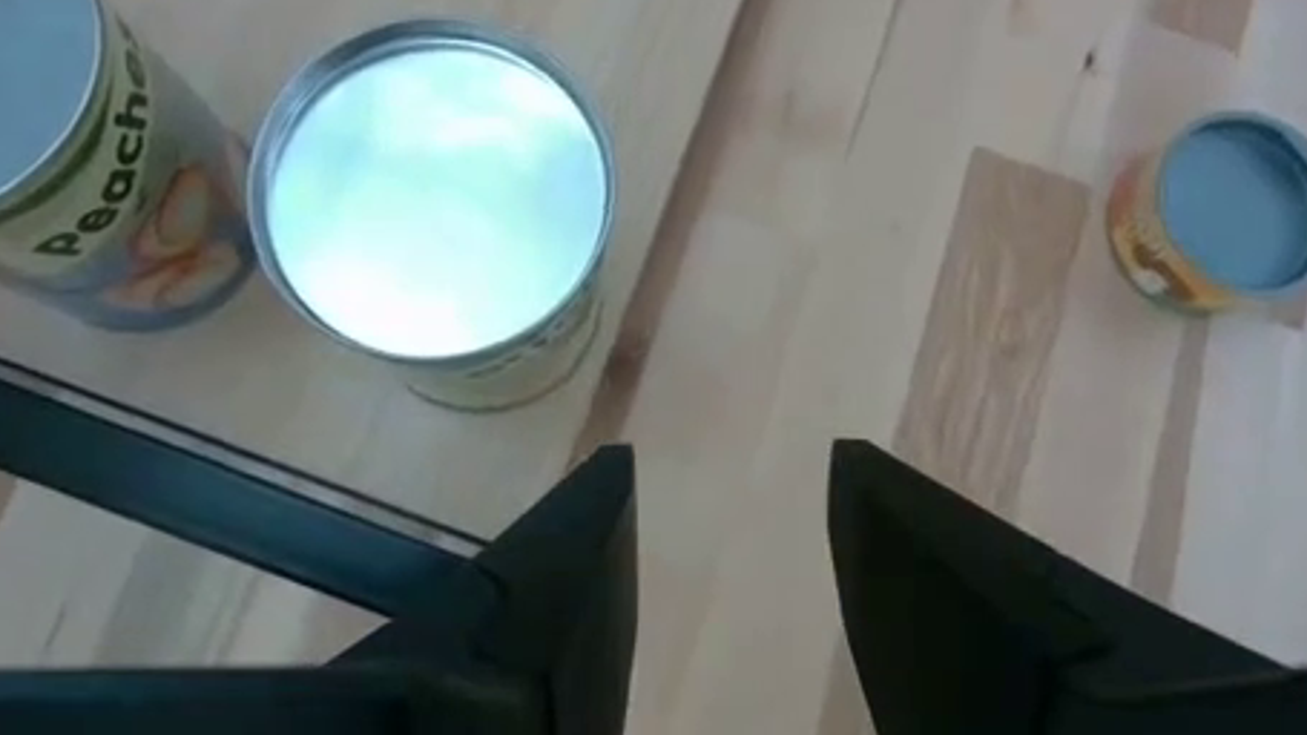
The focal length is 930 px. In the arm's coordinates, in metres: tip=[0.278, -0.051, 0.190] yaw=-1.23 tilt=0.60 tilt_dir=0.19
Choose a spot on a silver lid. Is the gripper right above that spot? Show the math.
Silver lid: at (429, 182)
Spot straight below the gripper: (617, 526)
Offset right in the picture ≈ -0.045 m
Offset up in the picture ≈ 0.061 m
Picture right, in the arm's axes = (cos(yaw), sin(yaw)) = (cos(-1.23), sin(-1.23)) = (0.334, -0.942)
Picture up, in the arm's axes = (-sin(yaw), cos(yaw)) = (0.942, 0.334)
Move = offset right * picture right + offset up * picture up = -0.045 * (0.334, -0.942) + 0.061 * (0.942, 0.334) = (0.042, 0.063) m
Target = tip + move = (0.278, -0.051) + (0.042, 0.063) = (0.320, 0.012) m
Length of the move = sqrt(0.042^2 + 0.063^2) = 0.076 m
Lined up (within 0.02 m)? 0.076 >= 0.02, so no
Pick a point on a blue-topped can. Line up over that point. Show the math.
Blue-topped can: at (1222, 211)
Spot straight below the gripper: (617, 526)
Offset right in the picture ≈ 0.202 m
Offset up in the picture ≈ 0.102 m
Picture right, in the arm's axes = (cos(yaw), sin(yaw)) = (cos(-1.23), sin(-1.23)) = (0.334, -0.942)
Picture up, in the arm's axes = (-sin(yaw), cos(yaw)) = (0.942, 0.334)
Move = offset right * picture right + offset up * picture up = 0.202 * (0.334, -0.942) + 0.102 * (0.942, 0.334) = (0.164, -0.156) m
Target = tip + move = (0.278, -0.051) + (0.164, -0.156) = (0.442, -0.207) m
Length of the move = sqrt(0.164^2 + (-0.156)^2) = 0.226 m
Already lined up (within 0.02 m)? 0.226 >= 0.02, so no
